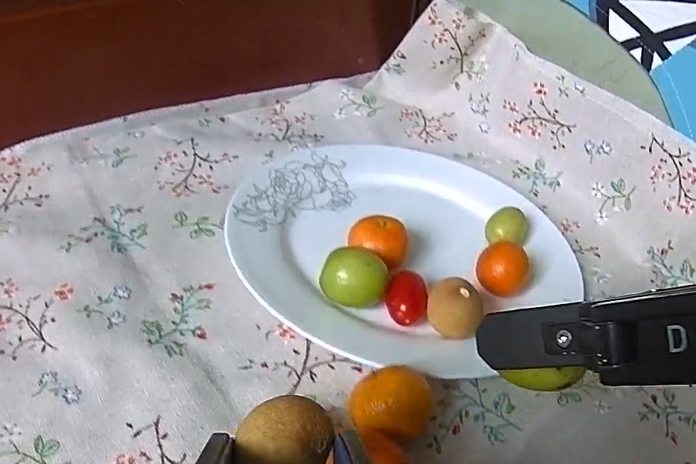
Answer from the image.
Input: How wide does the round brown fruit at (456,309) measure? Use a full sentence.
Output: To grasp the round brown fruit at (456,309), the gripper must open about 2.7 cm.
Input: How wide does the green fruit at (355,276) measure? Use a full sentence.
Output: To grasp the green fruit at (355,276), the gripper must open about 3.1 cm.
Input: From the camera's point of view, which is nearer: the green fruit at (355,276) or the white plate at (294,212)? Use a full sentence.
Output: Between the green fruit at (355,276) and the white plate at (294,212), the one that comes first in depth is the green fruit.
Input: What distance separates the round brown fruit at (456,309) from the green fruit at (355,276)? Use a full sentence.
Output: The direct distance between the round brown fruit at (456,309) and the green fruit at (355,276) works out to 4.9 cm.
